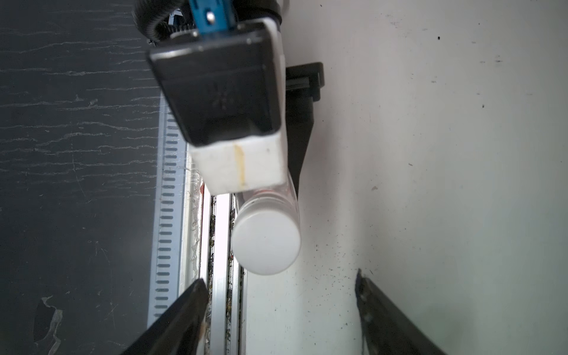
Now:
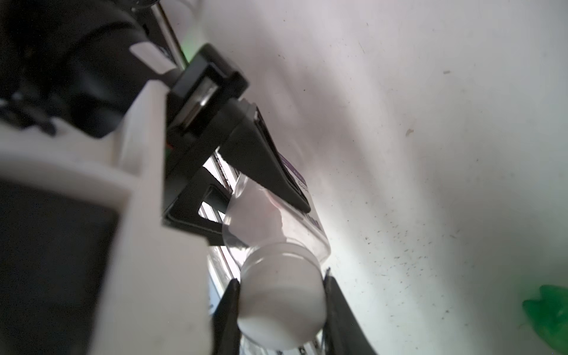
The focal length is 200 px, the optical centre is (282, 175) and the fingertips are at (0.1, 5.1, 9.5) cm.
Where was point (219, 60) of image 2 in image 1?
[321, 74]
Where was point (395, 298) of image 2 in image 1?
[317, 299]
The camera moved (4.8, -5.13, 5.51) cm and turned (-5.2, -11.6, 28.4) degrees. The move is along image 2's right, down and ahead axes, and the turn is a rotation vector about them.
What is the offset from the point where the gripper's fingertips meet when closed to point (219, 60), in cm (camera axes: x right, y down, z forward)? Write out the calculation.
In image 1: (321, 74)
Lens distortion: small
Without the rotation = (321, 74) rotated by (5.2, 11.6, -28.4) degrees = (303, 29)
Parallax in x = 303 - 219 = 84 px
Pixels from centre = 303 - 282 = 21 px
Depth = (focal length * move right - pixels from centre * move ahead) / parallax = (200 * 4.8 - 21 * 5.51) / 84 = (960 - 115.71) / 84 = 844.29 / 84 = 10.1 cm
Right of the camera: about -3.1 cm
Down from the camera: about -5.5 cm
Offset = (right, down, depth) - fingertips = (-3.1, -5.5, 10.1) - (0.1, 5.1, 9.5) = (-3.2, -10.6, 0.6) cm
Between the fingers? no
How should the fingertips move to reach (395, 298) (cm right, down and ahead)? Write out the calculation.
In image 1: (317, 299)
Lens distortion: small
Without the rotation = (317, 299) rotated by (5.2, 11.6, -28.4) degrees = (411, 243)
Parallax in y = 243 - 298 = -55 px
Pixels from centre = 243 - 175 = 68 px
Depth = (focal length * move down - pixels from centre * move ahead) / parallax = (200 * (-5.13) - 68 * 5.51) / (-55) = (-1026 - 374.68) / (-55) = -1400.68 / (-55) = 25.5 cm
Right of the camera: about 14.5 cm
Down from the camera: about 14.8 cm
Offset = (right, down, depth) - fingertips = (14.5, 14.8, 25.5) - (0.1, 5.1, 9.5) = (14.4, 9.7, 16.0) cm
Between the fingers? no
